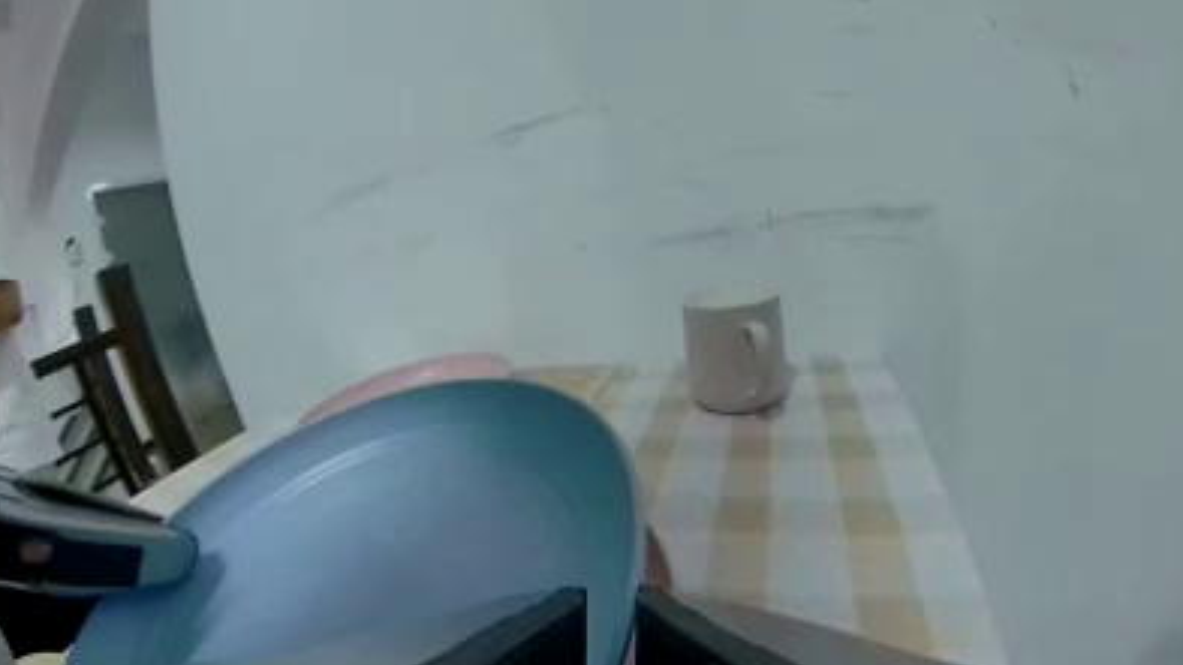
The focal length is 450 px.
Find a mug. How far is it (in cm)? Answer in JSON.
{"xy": [738, 356], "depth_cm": 34.3}
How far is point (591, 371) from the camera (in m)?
0.526
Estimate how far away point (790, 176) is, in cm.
39.9
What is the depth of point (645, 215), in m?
0.465
